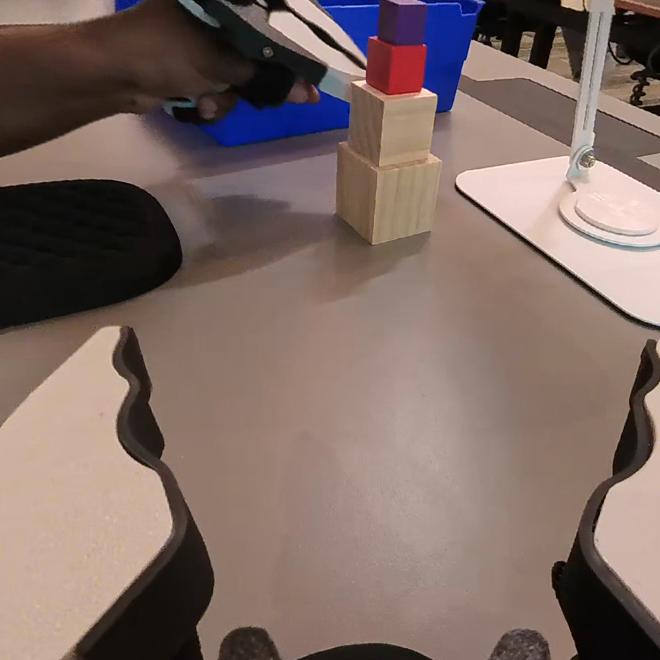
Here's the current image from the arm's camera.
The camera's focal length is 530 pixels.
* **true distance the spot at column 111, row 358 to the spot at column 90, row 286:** 8.0in
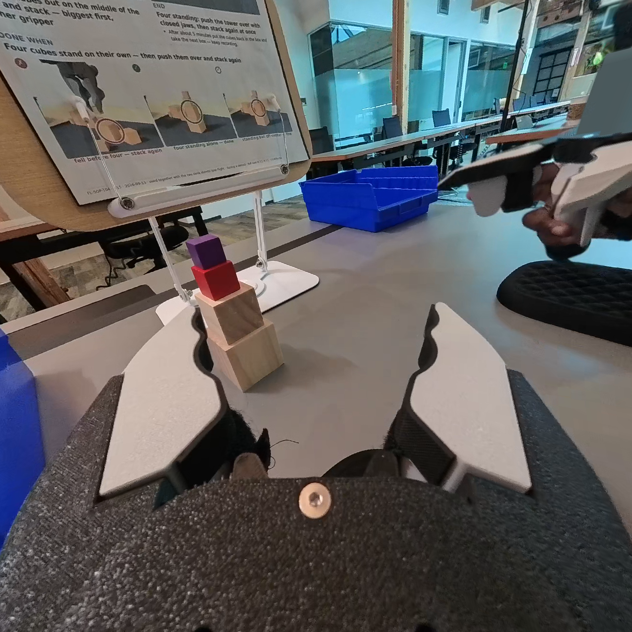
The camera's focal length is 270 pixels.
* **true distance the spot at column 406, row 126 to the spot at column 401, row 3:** 51.6in
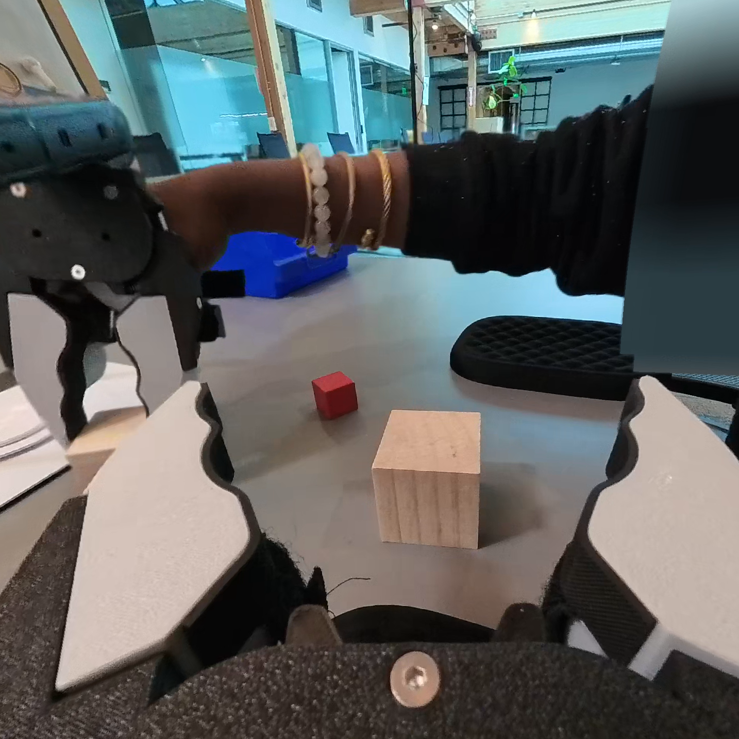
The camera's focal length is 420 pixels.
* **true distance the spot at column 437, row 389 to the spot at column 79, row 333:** 9.4in
